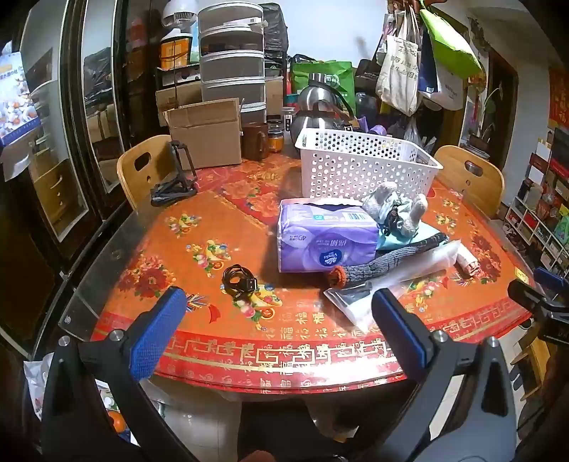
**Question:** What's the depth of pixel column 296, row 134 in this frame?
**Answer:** 64.3 centimetres

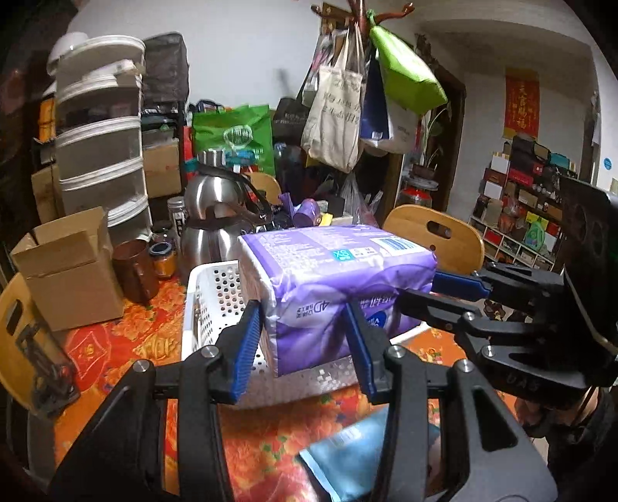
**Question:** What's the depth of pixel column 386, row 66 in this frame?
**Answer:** 57.5 centimetres

